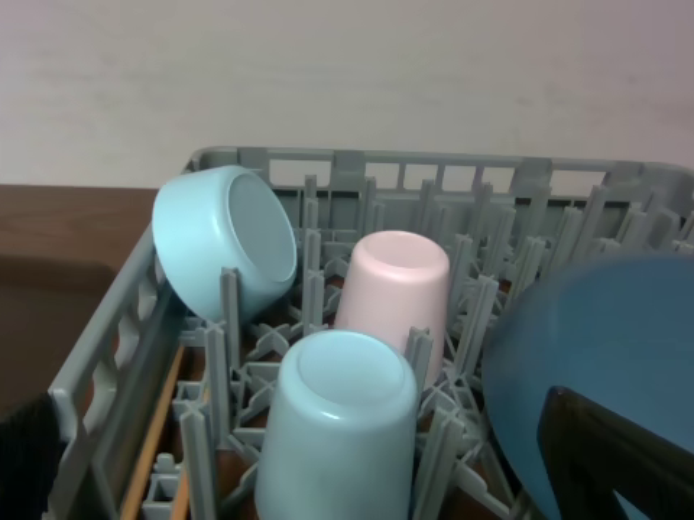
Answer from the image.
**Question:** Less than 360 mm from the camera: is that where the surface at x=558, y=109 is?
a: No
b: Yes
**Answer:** a: No

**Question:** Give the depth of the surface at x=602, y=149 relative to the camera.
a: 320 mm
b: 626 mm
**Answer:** b: 626 mm

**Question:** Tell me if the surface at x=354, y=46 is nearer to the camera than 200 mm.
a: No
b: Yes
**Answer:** a: No

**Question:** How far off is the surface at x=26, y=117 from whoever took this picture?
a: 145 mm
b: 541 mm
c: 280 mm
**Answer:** b: 541 mm

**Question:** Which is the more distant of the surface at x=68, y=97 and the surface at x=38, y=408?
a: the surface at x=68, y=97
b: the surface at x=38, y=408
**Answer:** a: the surface at x=68, y=97

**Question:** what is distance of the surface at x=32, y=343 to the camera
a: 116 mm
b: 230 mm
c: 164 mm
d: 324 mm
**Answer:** d: 324 mm

